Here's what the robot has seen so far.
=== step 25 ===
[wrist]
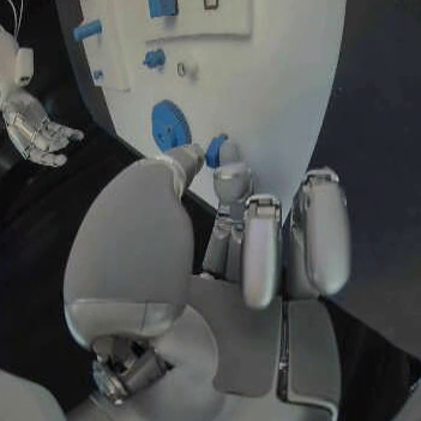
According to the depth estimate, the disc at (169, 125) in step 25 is 15.9 cm from the camera.
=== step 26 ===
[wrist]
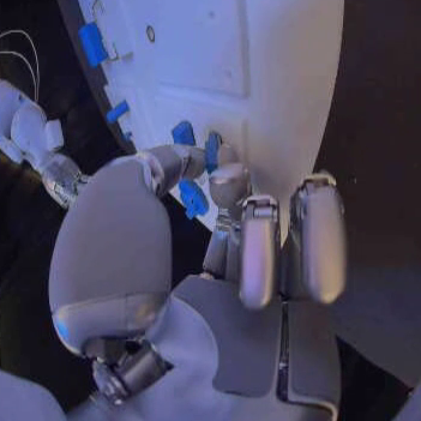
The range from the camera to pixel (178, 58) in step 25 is 11.7 cm.
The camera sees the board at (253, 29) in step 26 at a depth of 6.4 cm.
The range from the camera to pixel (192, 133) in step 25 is 16.9 cm.
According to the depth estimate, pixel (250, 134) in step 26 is 11.1 cm from the camera.
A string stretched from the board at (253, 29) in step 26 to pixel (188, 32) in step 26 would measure 4.6 cm.
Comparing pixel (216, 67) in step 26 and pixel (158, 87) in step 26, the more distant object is pixel (158, 87) in step 26.
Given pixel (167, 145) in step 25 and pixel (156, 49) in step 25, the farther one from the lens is pixel (167, 145) in step 25.
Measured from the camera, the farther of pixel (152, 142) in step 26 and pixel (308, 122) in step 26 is pixel (152, 142) in step 26.
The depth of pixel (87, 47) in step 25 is 17.0 cm.
